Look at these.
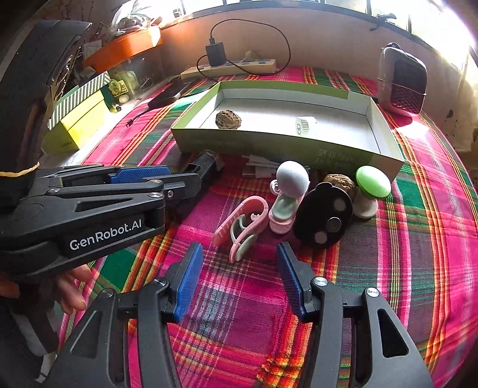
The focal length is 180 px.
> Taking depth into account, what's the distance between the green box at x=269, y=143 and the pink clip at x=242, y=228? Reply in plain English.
Taking depth into account, the green box at x=269, y=143 and the pink clip at x=242, y=228 are 81 millimeters apart.
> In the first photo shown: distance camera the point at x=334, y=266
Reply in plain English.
The camera is separated from the point at x=334, y=266 by 113 millimeters.
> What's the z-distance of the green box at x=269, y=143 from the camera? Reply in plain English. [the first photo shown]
The image puts the green box at x=269, y=143 at a depth of 158 millimeters.
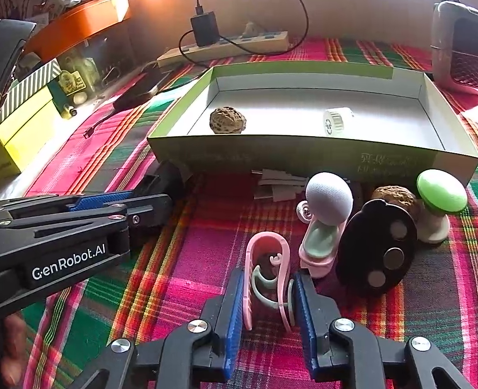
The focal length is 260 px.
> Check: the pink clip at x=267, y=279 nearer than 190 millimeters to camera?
Yep.
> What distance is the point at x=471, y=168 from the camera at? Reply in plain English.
In this image, the depth of the point at x=471, y=168 is roughly 117 millimeters.
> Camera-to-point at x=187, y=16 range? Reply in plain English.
Seen from the camera, the point at x=187, y=16 lies at a depth of 484 millimeters.
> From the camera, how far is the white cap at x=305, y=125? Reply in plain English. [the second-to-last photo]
From the lens, the white cap at x=305, y=125 is about 169 millimeters away.
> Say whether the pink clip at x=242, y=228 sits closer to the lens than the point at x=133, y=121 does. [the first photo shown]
Yep.
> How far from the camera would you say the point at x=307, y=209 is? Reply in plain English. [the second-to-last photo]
The camera depth at the point at x=307, y=209 is 118 millimeters.
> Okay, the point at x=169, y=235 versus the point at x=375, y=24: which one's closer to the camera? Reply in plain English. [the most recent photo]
The point at x=169, y=235 and the point at x=375, y=24 differ in depth, and the closer of them is the point at x=169, y=235.
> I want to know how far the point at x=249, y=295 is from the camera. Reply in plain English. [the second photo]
The point at x=249, y=295 has a depth from the camera of 111 millimeters.
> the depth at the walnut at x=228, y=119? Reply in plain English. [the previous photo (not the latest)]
The camera sees the walnut at x=228, y=119 at a depth of 194 millimeters.
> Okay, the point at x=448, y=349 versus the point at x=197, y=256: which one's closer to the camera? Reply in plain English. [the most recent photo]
Measured from the camera, the closer of the point at x=448, y=349 and the point at x=197, y=256 is the point at x=448, y=349.
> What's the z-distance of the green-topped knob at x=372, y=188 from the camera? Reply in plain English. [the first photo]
The green-topped knob at x=372, y=188 is at a depth of 109 millimeters.
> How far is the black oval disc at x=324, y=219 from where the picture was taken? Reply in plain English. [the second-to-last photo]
The depth of the black oval disc at x=324, y=219 is 116 millimeters.
